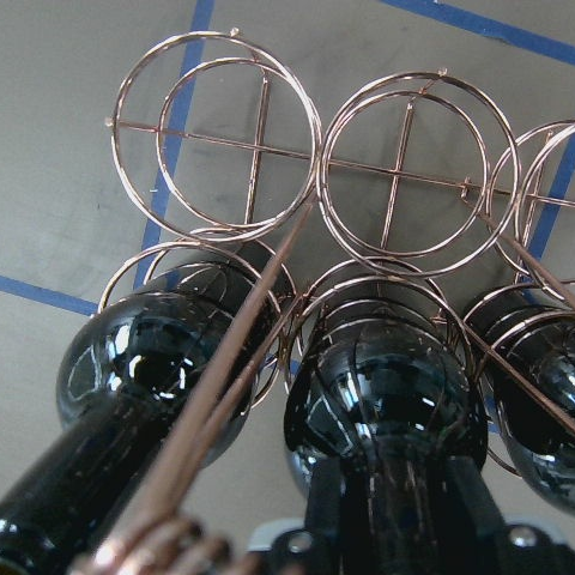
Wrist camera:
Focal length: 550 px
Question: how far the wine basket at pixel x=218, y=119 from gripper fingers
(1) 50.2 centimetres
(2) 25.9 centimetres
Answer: 2

